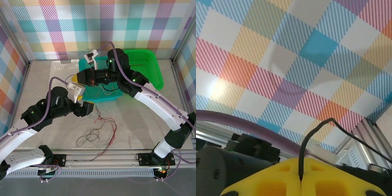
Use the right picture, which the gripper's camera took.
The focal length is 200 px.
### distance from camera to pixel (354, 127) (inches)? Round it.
~30 inches

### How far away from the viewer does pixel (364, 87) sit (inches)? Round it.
~26 inches

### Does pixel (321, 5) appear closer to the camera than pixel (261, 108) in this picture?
yes

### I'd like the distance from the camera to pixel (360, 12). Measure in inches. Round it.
~21 inches

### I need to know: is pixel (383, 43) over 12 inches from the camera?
yes

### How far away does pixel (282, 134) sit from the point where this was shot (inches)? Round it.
~30 inches

